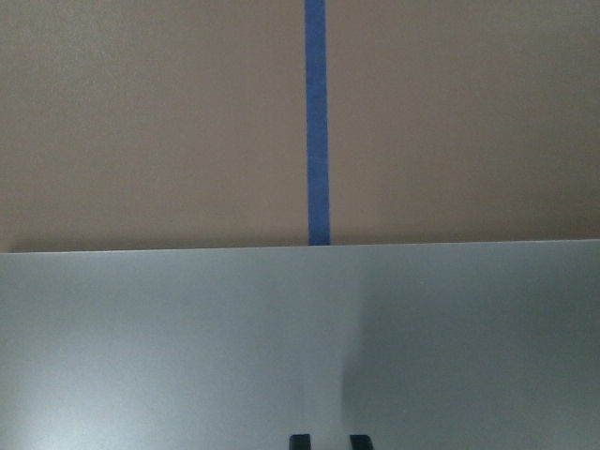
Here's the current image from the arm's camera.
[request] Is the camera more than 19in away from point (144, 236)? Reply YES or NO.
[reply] NO
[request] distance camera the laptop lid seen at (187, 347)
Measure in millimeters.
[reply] 191mm
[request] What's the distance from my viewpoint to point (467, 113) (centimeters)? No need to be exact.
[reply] 20cm
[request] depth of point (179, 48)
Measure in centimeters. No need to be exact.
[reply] 21cm
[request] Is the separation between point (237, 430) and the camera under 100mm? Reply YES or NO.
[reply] NO
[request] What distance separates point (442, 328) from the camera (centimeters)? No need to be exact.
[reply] 19cm
